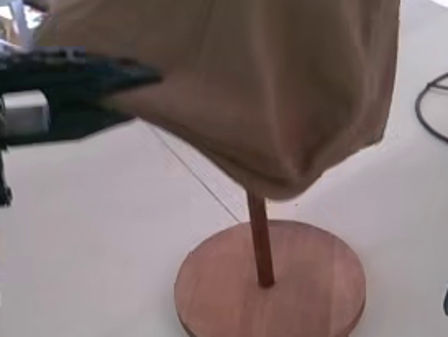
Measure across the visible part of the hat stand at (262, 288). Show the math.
Actual size ≈ 13.8 cm
Opposite edges: (192, 253), (349, 333)
Size in pixels = √((349 - 192)² + (333 - 253)²) = 176 px
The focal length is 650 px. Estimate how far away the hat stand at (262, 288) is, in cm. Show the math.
Depth = focal length × actual size / size in pixels = 650 × 13.8 / 176 = 51.0 cm
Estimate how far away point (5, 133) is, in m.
0.29
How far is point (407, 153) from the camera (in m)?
0.58
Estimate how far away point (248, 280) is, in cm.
49.4
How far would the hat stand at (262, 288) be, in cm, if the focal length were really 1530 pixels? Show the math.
Depth = focal length × actual size / size in pixels = 1530 × 13.8 / 176 = 120.0 cm
